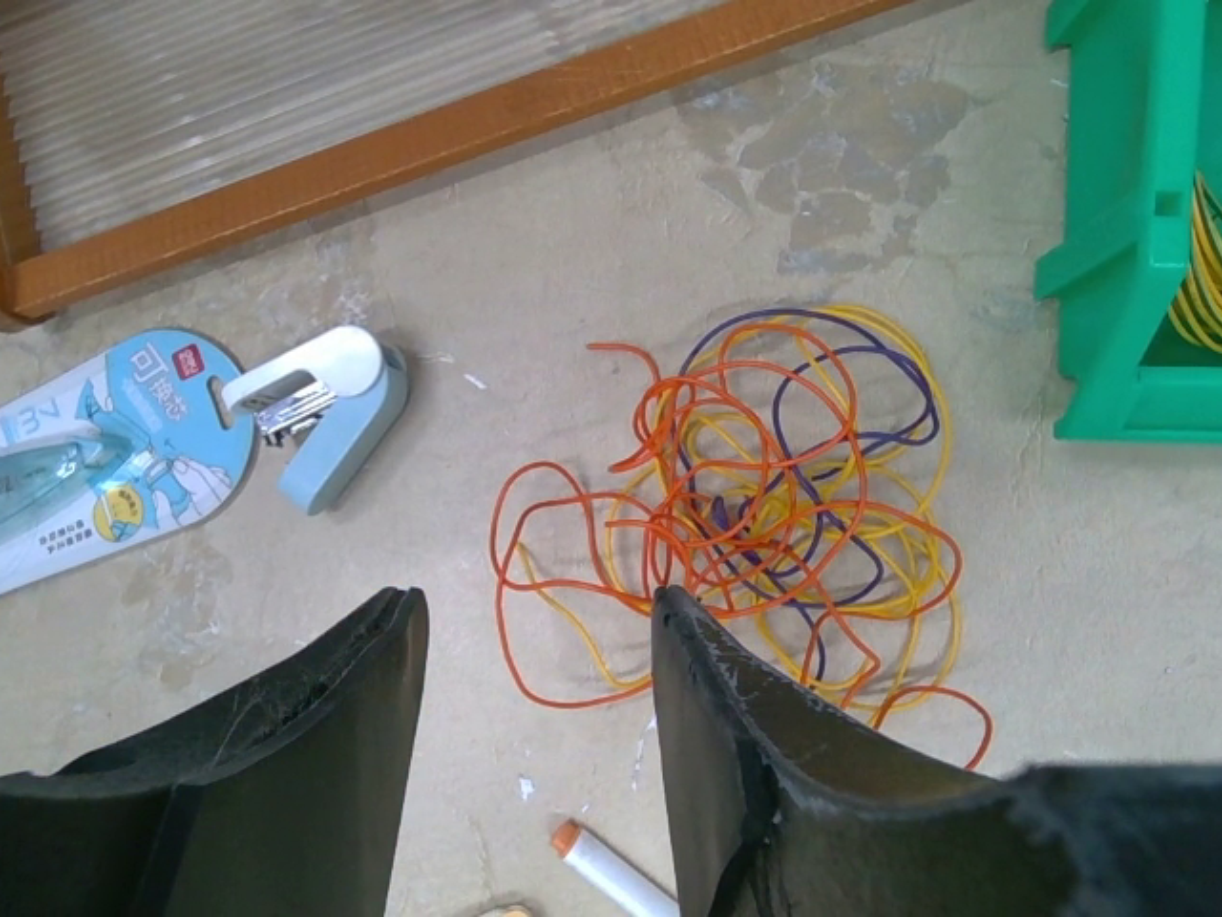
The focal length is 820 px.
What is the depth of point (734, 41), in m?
0.28
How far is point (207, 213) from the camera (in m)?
0.30
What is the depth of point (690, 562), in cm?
29.3
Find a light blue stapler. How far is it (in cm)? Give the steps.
Position in the image: (327, 390)
Opposite edges: (294, 350), (364, 459)
Size in the image = √((364 - 294)² + (459 - 350)²) = 130 px
Real size ≈ 4.6 cm
Distance from the camera = focal length × real size / size in the image = 820 × 4.6 / 130 = 29.0 cm
